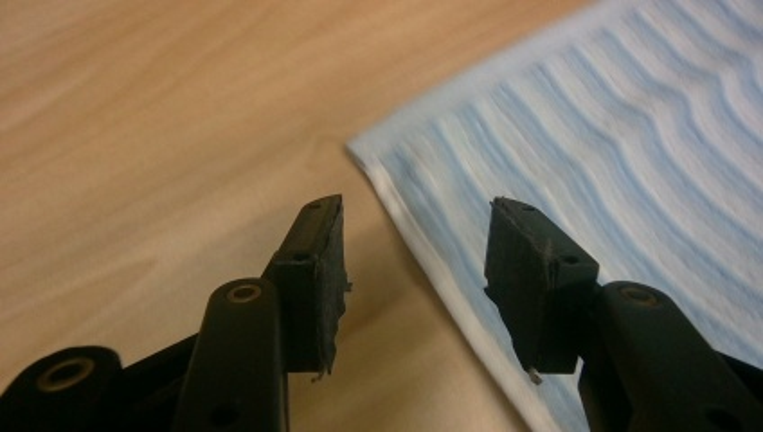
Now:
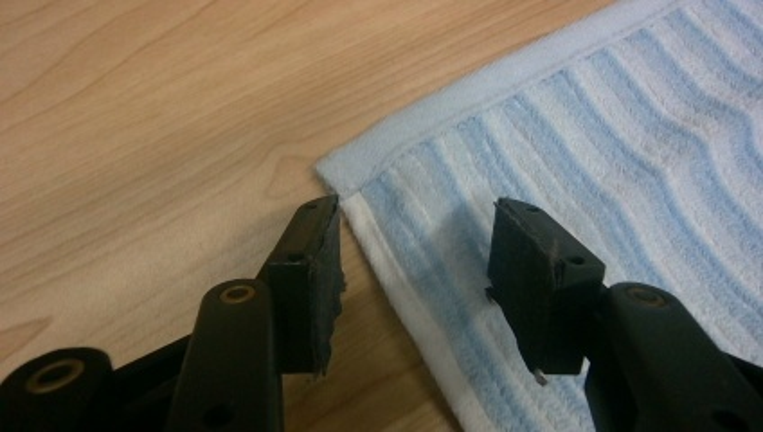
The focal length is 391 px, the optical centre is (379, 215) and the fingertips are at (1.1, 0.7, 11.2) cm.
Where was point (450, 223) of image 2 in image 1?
[453, 187]
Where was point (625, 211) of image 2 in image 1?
[588, 174]
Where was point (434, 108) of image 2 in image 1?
[436, 96]
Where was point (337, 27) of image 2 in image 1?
[359, 36]
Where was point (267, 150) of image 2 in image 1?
[309, 133]
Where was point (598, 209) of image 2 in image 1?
[567, 172]
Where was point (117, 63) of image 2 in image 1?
[190, 69]
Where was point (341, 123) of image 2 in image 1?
[364, 110]
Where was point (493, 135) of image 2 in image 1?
[483, 117]
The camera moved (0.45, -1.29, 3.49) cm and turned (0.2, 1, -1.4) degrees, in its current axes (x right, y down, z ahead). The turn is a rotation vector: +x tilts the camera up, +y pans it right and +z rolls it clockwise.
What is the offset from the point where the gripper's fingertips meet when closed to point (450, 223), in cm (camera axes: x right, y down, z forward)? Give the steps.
Match in image 1: (453, 187)
Lens distortion: small
With the camera's turn undone = (453, 187) rotated by (-0.2, -1, 1.4) degrees = (447, 190)
Shift in y = 190 − 223 = -33 px
Pixels from centre = 190 − 215 = -25 px
Depth = (focal length × move down − pixels from centre × move ahead) ÷ shift = (391 × (-1.29) − (-25) × 3.49) ÷ (-33) = (-504.39 − (-87.25)) ÷ (-33) = -417.14 ÷ (-33) = 12.6 cm
Right of the camera = (x − centre x) × depth ÷ focal length = (450 − 379) × 12.6 ÷ 391 = 2.3 cm
Down from the camera = (y − centre y) × depth ÷ focal length = (223 − 215) × 12.6 ÷ 391 = 0.3 cm
From the fingertips = (right, down, depth) − fingertips = (2.3, 0.3, 12.6) − (1.1, 0.7, 11.2) = (1.2, -0.4, 1.4) cm
Between the fingers? maybe
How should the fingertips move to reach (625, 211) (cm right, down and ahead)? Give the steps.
Match in image 1: (588, 174)
Lens distortion: small
With the camera's turn undone = (588, 174) rotated by (-0.2, -1, 1.4) degrees = (580, 181)
Shift in x = 580 − 625 = -45 px
Pixels from centre = 580 − 379 = 201 px
Depth = (focal length × move right − pixels from centre × move ahead) ÷ shift = (391 × 0.45 − 201 × 3.49) ÷ (-45) = (175.95 − 701.49) ÷ (-45) = -525.54 ÷ (-45) = 11.7 cm
Right of the camera = (x − centre x) × depth ÷ focal length = (625 − 379) × 11.7 ÷ 391 = 7.4 cm
Down from the camera = (y − centre y) × depth ÷ focal length = (211 − 215) × 11.7 ÷ 391 = -0.1 cm
From the fingertips = (right, down, depth) − fingertips = (7.4, -0.1, 11.7) − (1.1, 0.7, 11.2) = (6.3, -0.8, 0.5) cm
Between the fingers? no
